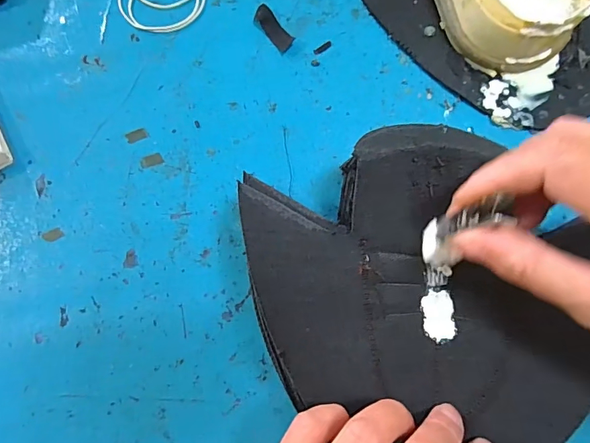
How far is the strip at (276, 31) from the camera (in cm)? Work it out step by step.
Edge pixels: (257, 8), (290, 48)
Real size ~ 3.6 cm
Size in pixels = sqrt((290 - 257)**2 + (48 - 8)**2) = 52 px
Focal length ~ 430 px
Depth = focal length * real size / size in pixels = 430 * 3.6 / 52 = 29.8 cm
